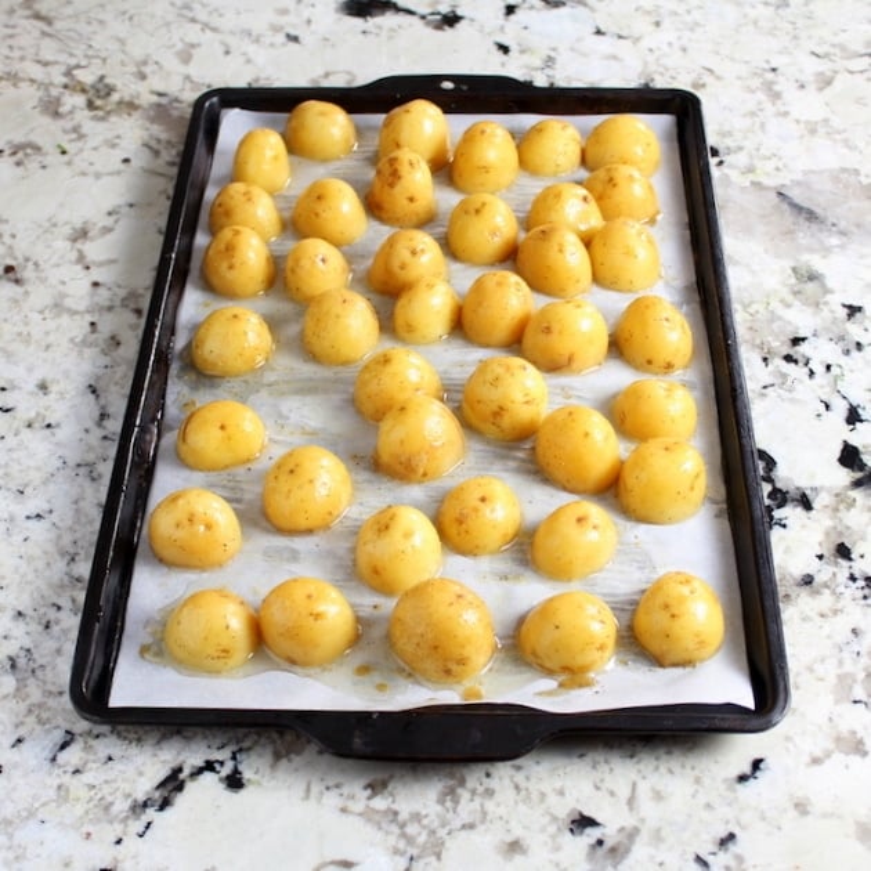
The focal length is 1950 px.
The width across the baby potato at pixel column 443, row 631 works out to 1.7 in.
